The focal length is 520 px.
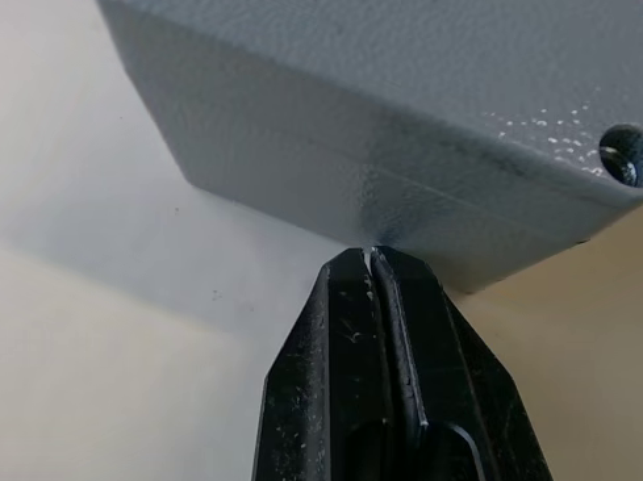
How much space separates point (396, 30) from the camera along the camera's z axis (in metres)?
0.062

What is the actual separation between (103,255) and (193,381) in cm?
3.3

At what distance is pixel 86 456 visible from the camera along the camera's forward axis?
0.310ft

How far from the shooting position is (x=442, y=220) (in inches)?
2.97

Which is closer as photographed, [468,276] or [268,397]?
[268,397]

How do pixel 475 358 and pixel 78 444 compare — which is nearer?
pixel 475 358

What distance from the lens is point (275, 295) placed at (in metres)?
0.105

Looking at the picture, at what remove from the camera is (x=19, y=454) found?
9.4 centimetres

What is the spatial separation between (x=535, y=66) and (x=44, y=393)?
99 millimetres

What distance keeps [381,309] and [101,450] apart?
59 millimetres

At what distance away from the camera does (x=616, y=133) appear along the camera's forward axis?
0.199 feet

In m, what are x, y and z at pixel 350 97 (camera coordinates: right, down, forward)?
(0.003, -0.017, 0.060)

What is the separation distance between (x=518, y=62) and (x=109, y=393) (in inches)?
3.52

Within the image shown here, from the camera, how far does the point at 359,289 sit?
8.0 cm

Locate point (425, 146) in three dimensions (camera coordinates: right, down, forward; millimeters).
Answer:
(13, -11, 63)

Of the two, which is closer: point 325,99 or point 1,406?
point 325,99

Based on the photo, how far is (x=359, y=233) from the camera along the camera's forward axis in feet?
0.311

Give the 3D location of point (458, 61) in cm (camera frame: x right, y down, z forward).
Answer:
(1.6, -2.2, 6.2)

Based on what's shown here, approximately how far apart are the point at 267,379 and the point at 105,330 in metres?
0.052

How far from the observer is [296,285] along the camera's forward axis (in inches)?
4.04

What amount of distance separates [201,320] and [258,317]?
11 mm
